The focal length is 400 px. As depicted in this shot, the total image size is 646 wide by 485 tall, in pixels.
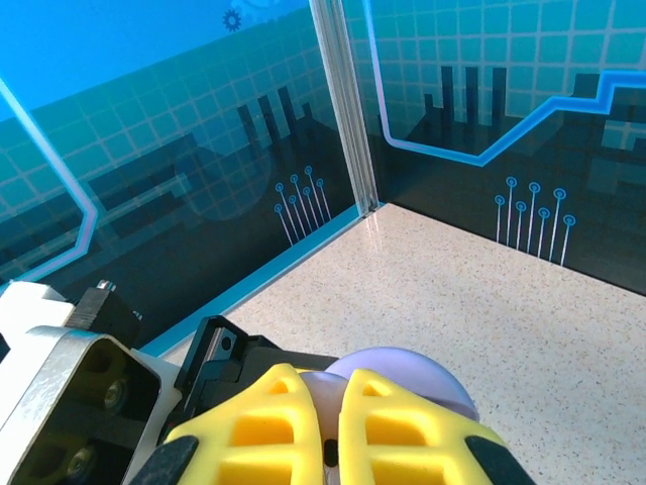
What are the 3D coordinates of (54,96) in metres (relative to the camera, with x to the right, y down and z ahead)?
(-0.357, -0.198, 0.516)

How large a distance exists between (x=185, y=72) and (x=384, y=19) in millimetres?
328

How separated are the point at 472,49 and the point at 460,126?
0.395 feet

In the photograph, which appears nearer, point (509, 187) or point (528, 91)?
point (528, 91)

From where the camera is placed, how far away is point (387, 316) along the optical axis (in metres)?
0.623

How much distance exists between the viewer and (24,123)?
0.508 metres

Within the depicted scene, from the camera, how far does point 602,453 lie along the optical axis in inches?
16.00

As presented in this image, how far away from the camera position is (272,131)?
728 mm

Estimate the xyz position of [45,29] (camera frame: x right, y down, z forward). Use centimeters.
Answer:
(-34.7, -27.0, 48.8)

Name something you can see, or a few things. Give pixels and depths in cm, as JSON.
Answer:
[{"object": "case lid", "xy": [409, 376], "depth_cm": 10.9}]

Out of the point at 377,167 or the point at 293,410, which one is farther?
the point at 377,167

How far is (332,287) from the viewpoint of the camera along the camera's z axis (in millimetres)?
707

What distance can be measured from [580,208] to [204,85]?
592 mm

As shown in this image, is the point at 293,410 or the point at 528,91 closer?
the point at 293,410

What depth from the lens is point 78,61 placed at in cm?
51.8

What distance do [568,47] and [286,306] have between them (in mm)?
543

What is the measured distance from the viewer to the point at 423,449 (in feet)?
0.194

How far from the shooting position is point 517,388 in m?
0.481
